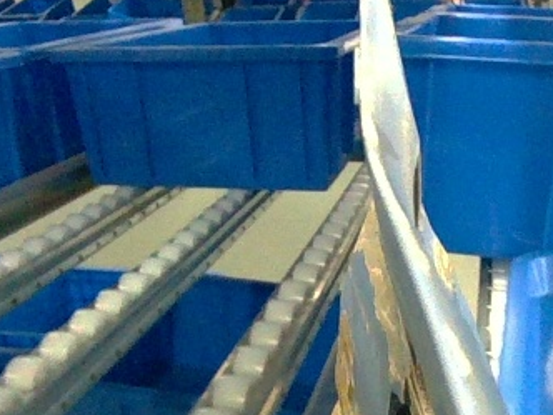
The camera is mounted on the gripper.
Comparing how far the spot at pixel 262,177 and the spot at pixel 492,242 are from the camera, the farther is the spot at pixel 262,177.
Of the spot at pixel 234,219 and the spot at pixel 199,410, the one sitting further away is the spot at pixel 234,219.
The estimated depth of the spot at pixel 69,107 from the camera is 896 mm.
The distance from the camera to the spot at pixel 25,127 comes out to 835 mm.
